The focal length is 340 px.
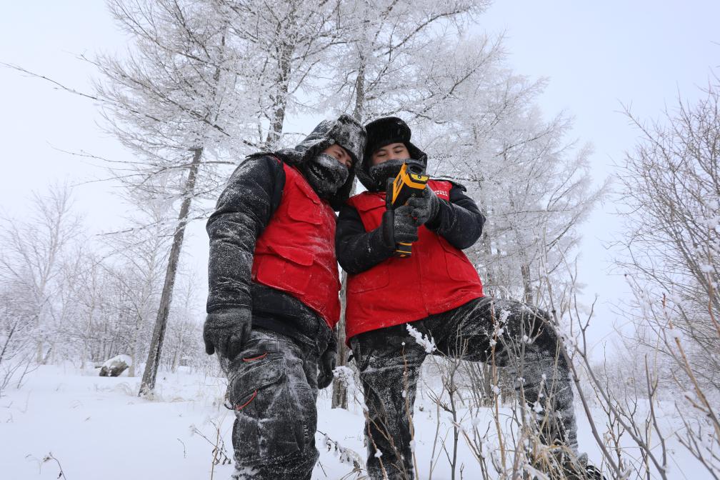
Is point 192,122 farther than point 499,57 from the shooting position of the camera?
No

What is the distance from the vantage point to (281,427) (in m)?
1.19

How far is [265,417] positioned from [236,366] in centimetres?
23

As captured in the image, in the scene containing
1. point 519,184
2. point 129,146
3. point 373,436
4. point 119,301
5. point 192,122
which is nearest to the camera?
point 373,436

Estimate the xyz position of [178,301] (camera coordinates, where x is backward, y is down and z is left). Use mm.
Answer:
(-21562, 3895, 11414)

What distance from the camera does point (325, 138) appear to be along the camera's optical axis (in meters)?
2.04

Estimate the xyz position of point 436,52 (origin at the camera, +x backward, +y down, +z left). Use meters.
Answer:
(-5.68, -3.11, -1.26)

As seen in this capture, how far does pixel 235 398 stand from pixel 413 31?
6.08m

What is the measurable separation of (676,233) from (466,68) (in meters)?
4.34

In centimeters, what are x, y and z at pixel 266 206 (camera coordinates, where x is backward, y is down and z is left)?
(-161, -16, 44)

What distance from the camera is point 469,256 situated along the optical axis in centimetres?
707

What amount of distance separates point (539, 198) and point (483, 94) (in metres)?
3.04

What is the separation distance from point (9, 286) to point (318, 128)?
13850mm

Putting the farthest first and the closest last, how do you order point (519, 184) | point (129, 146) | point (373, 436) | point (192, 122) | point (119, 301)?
1. point (119, 301)
2. point (519, 184)
3. point (129, 146)
4. point (192, 122)
5. point (373, 436)

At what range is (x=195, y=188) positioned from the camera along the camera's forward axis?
5859 mm

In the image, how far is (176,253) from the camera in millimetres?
6676

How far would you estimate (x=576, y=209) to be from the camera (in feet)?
27.2

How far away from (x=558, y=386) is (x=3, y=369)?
723 cm

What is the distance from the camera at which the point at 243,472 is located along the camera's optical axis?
45.4 inches

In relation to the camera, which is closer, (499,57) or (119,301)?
(499,57)

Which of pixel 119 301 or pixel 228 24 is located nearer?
pixel 228 24

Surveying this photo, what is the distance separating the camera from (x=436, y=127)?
247 inches

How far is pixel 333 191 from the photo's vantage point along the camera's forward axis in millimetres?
2010
